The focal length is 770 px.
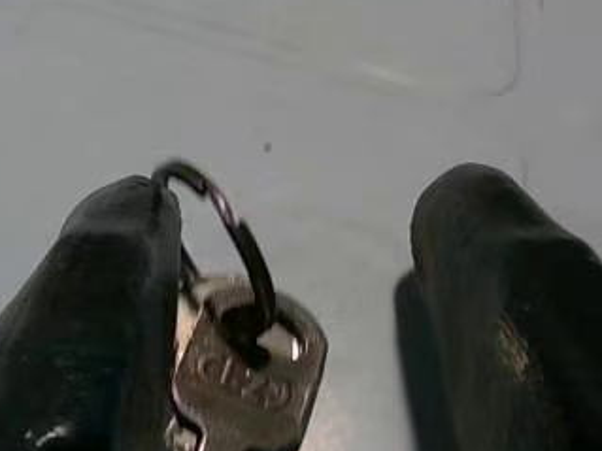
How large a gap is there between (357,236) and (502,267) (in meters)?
0.033

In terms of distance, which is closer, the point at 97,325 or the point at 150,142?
the point at 97,325

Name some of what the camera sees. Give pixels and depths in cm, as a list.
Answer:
- silver key (238,410): 9.8 cm

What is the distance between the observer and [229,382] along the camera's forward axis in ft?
0.327

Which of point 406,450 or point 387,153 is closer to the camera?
point 406,450

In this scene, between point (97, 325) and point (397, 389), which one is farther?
point (397, 389)

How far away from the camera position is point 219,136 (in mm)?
127

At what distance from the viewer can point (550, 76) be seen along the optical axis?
0.143m

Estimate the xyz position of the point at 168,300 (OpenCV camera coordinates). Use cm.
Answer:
(-1.7, 0.9, 9.6)

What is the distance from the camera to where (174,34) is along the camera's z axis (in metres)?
0.140

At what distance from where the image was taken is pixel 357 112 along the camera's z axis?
0.133 meters

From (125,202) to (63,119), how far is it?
3.3cm

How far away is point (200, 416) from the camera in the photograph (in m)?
0.097

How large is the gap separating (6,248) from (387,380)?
0.058 m

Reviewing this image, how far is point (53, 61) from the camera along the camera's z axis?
0.134 meters

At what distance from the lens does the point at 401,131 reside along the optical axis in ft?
0.431

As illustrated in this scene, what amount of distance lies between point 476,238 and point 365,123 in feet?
0.136

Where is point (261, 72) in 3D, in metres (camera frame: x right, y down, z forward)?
(-0.007, -0.028, 0.137)
